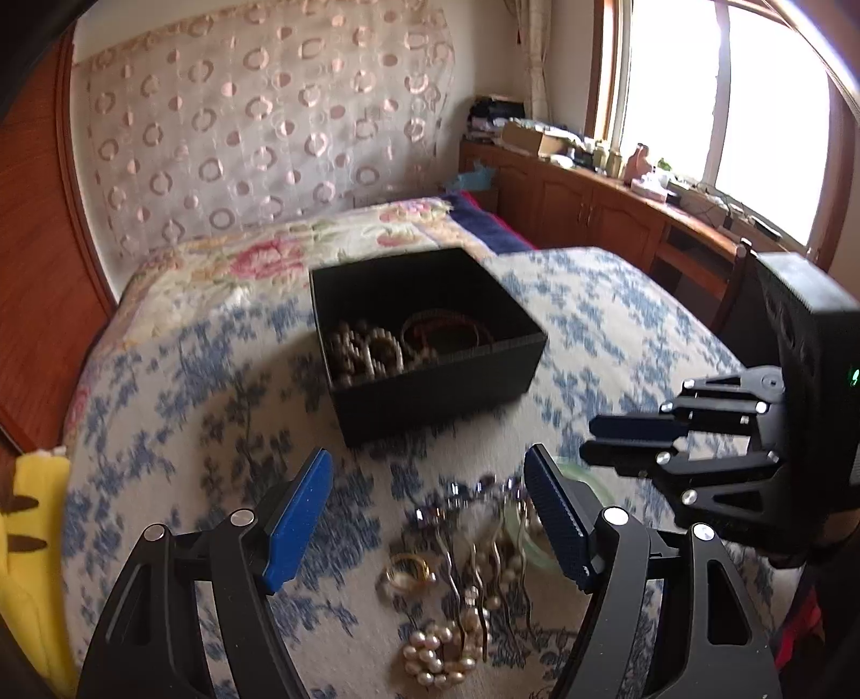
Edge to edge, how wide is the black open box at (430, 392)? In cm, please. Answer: Looks like 14.1 cm.
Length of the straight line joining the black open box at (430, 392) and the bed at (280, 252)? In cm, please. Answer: Close to 105.3 cm.
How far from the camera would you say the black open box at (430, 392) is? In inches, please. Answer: Roughly 7.1 in from the viewpoint.
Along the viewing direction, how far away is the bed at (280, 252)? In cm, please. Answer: About 100.6 cm from the camera.
